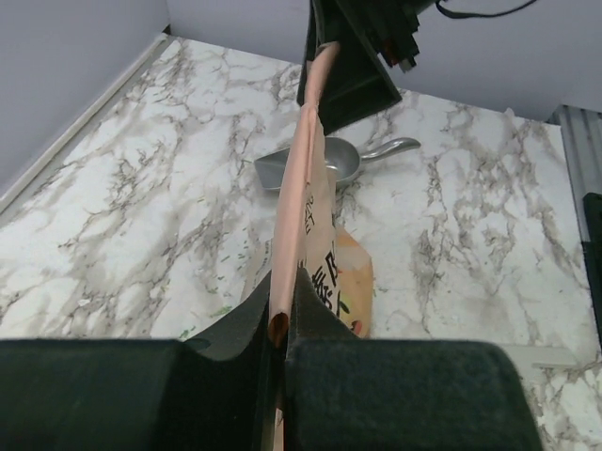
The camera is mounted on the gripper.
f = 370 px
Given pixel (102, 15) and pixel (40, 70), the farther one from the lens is pixel (102, 15).
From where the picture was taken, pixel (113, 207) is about 46.3 centimetres away.
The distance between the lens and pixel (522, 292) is 43.8 centimetres.
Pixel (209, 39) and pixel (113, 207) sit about 44.0 centimetres from each other.
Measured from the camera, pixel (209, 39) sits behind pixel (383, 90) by 47.9 centimetres.
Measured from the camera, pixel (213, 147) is 53.3 centimetres away.
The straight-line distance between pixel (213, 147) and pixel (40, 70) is 23.9 centimetres.
